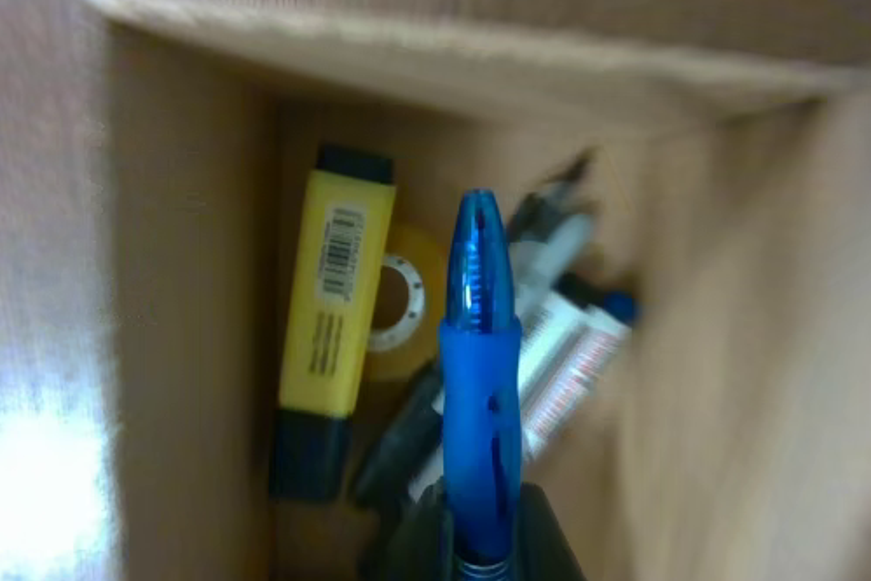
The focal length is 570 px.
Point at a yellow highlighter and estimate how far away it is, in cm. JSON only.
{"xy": [349, 191], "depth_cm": 16.4}
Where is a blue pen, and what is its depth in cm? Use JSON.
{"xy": [479, 332], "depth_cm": 7.5}
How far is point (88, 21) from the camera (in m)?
0.098
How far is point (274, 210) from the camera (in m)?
0.191
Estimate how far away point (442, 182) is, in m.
0.197
